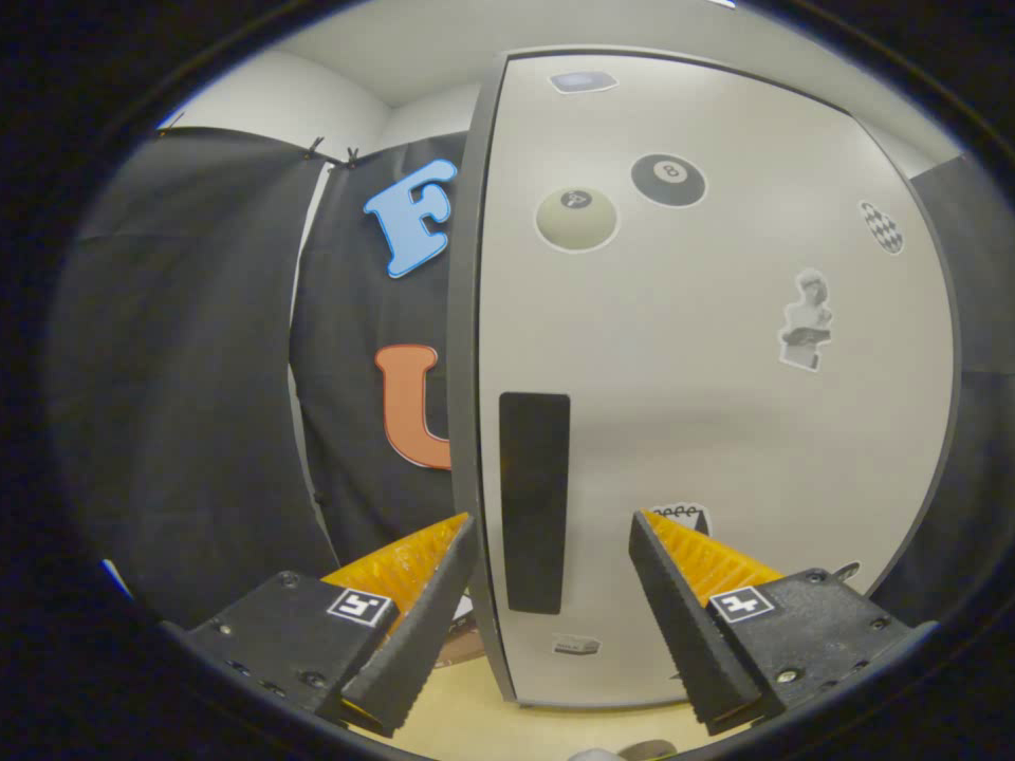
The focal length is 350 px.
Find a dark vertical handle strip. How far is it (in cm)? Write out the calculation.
Pixel: (535, 501)
Endpoints: (501, 503), (567, 503)
Span in the image = 567 - 501 = 66 px
Physical span ≈ 3.6 cm
Distance from the camera = focal length · physical span / span in the image = 350 · 3.6 / 66 = 19.1 cm
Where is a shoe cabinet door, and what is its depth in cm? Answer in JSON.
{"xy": [715, 424], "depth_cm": 17.0}
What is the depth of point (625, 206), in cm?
16.4
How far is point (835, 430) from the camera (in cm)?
15.7
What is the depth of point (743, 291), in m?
0.158
